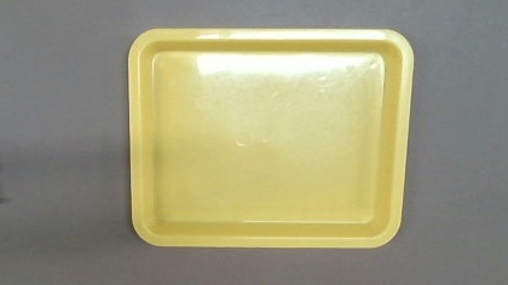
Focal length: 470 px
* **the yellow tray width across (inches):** 13.0
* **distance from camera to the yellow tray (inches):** 23.0
